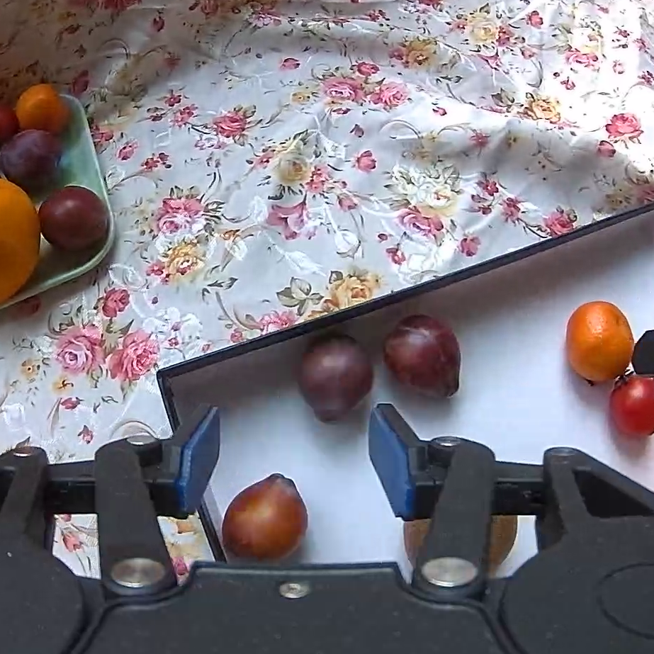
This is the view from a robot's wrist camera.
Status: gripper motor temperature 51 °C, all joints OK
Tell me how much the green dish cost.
Can't tell from the photo
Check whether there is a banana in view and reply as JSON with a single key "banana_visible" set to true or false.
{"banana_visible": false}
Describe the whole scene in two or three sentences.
A dark gripper with blue fingertips reaches over a shallow white tray with a dark rim that holds several pieces of fruit. The tray rests on a pale cloth printed with pink and yellow flowers. A light green dish with more fruit sits at the upper left.
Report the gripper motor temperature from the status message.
51 °C
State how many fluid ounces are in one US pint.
16 fluid ounces
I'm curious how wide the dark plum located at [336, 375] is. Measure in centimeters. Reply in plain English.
Roughly 3.3 cm.
